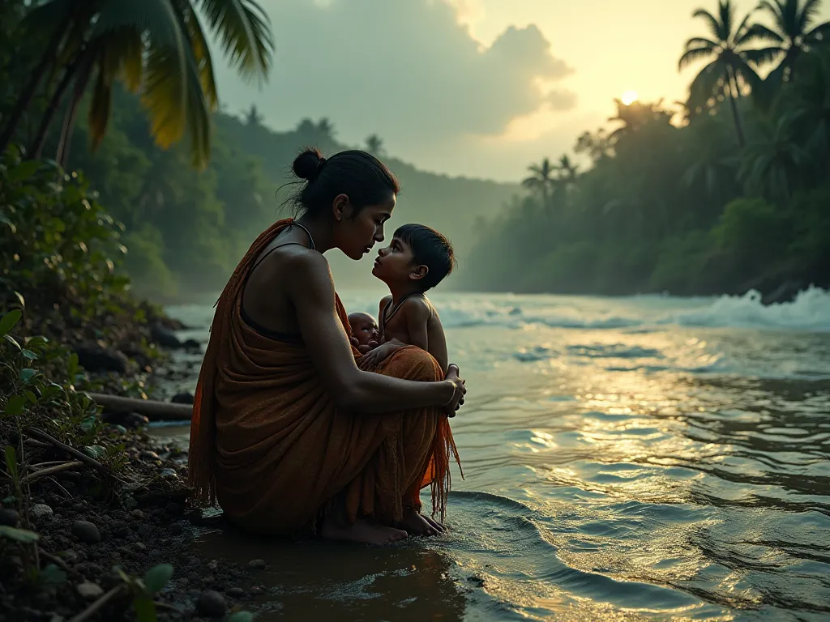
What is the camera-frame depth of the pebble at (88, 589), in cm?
159.9
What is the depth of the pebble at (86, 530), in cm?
210.4
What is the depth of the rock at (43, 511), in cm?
216.6
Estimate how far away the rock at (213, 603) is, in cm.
171.8
